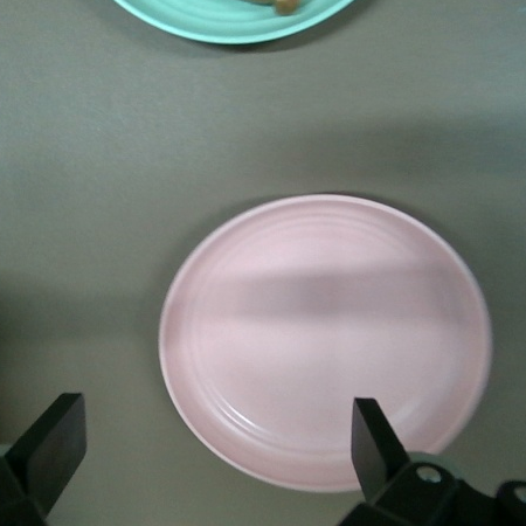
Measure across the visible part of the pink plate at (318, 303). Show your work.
Real size ≈ 20.2 cm
Edges: (177, 406), (470, 273)
Size in pixels = √((470 − 177)² + (406 − 273)²) = 322 px
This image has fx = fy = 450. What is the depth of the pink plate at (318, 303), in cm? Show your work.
Depth = focal length × real size / size in pixels = 450 × 20.2 / 322 = 28.2 cm
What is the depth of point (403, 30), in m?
0.25
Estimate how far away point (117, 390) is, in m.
0.32
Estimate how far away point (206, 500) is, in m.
0.34
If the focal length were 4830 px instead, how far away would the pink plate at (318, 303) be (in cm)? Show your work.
Depth = focal length × real size / size in pixels = 4830 × 20.2 / 322 = 303.0 cm
